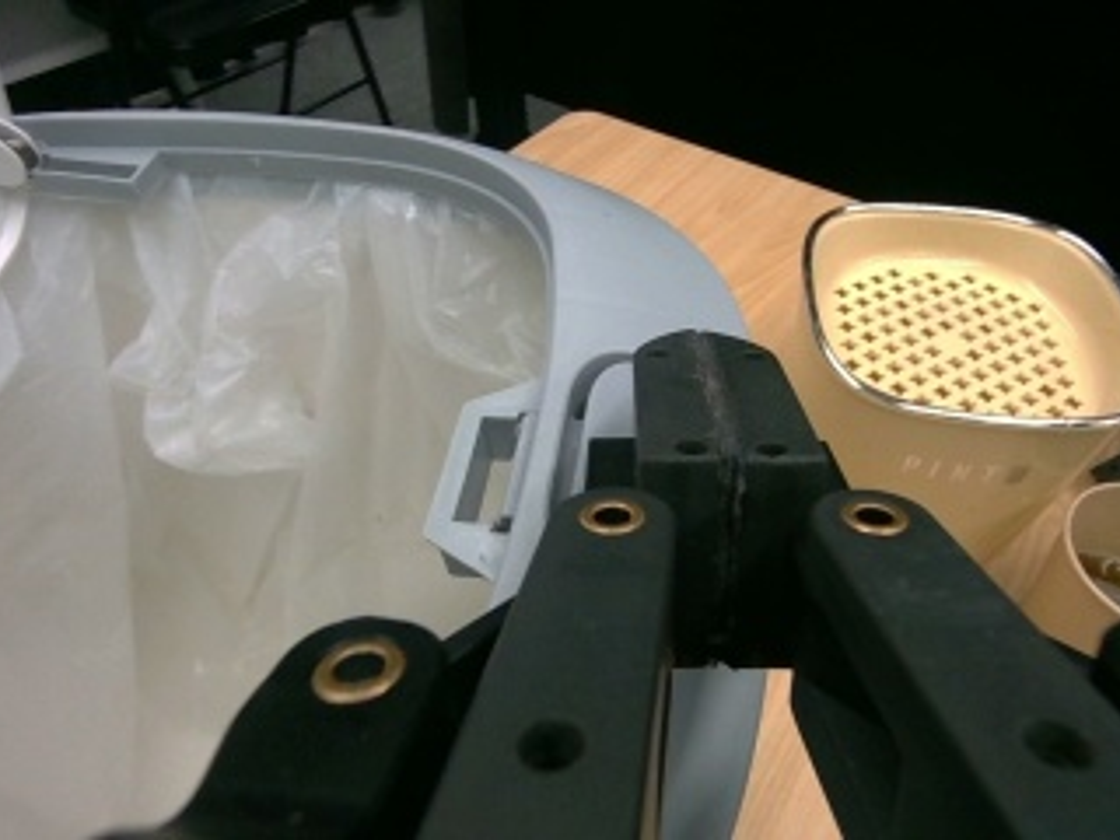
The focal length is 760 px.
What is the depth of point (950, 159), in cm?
86.7
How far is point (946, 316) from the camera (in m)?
0.36
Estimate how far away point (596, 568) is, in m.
0.07
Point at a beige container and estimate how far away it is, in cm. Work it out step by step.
Pixel: (981, 334)
Opposite edges: (831, 213), (1074, 474)
Apparent span = √((1074 - 831)² + (474 - 213)²) = 357 px
Physical span ≈ 15.9 cm
Depth = focal length × physical span / apparent span = 760 × 15.9 / 357 = 33.8 cm
